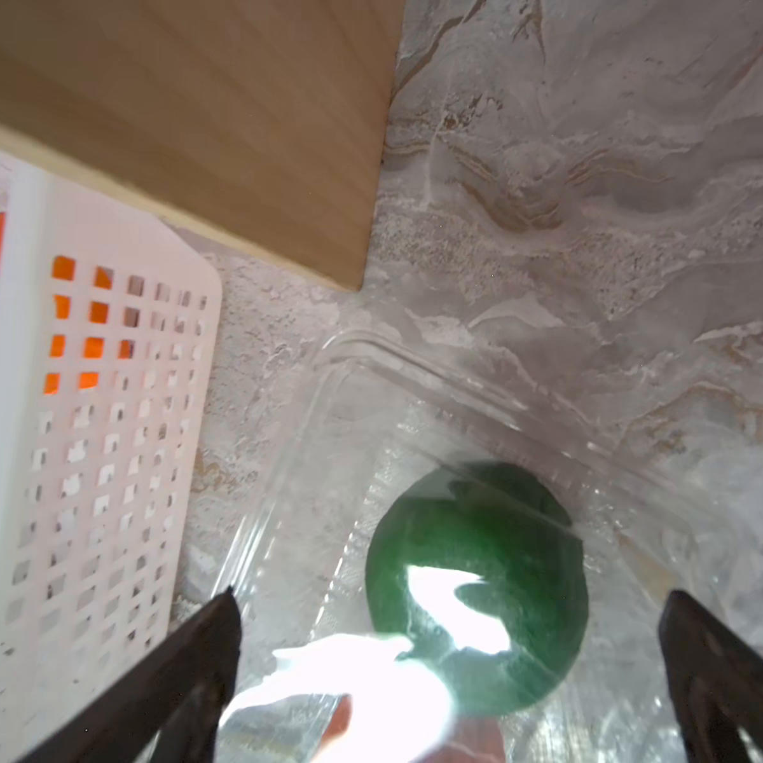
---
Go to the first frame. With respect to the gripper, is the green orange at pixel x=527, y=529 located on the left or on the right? right
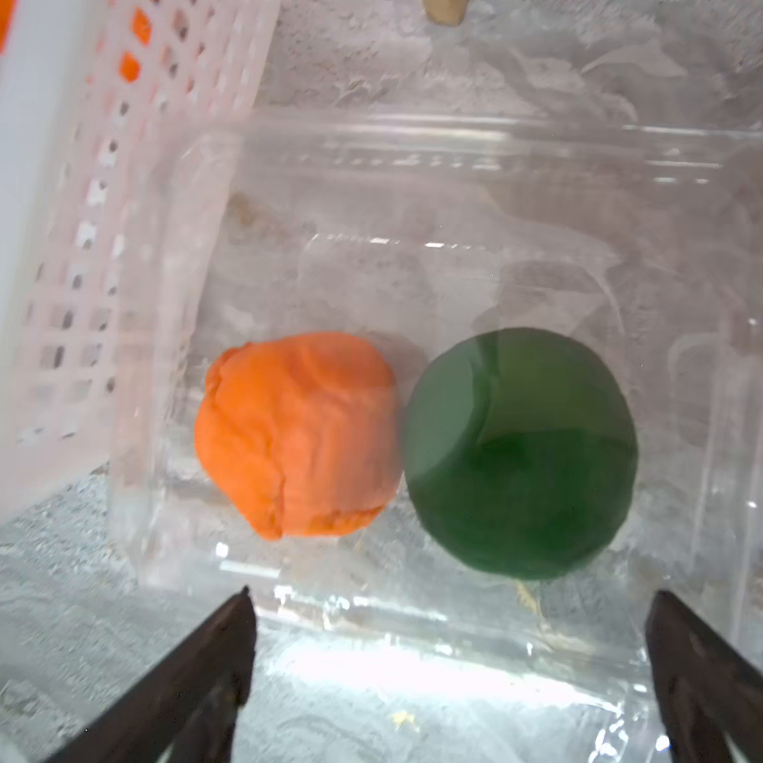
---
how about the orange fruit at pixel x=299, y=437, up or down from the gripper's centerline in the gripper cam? up
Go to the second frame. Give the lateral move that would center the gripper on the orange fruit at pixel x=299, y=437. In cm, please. 4.7 cm to the left
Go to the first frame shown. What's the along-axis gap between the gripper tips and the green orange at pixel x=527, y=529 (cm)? approximately 2.8 cm
